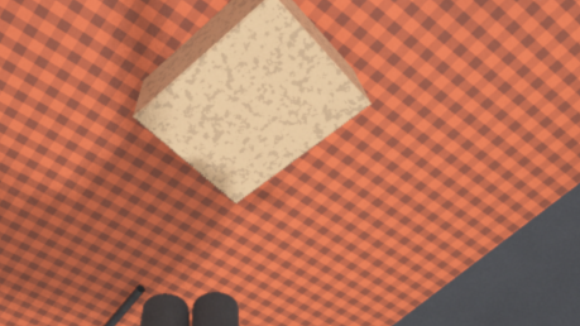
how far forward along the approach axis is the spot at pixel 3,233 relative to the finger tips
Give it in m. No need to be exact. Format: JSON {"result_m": 0.12}
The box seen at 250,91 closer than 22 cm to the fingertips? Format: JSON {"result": true}
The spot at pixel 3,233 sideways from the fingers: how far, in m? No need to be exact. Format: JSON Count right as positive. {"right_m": -0.10}
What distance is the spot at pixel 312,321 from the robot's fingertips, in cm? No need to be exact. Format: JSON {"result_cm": 20}
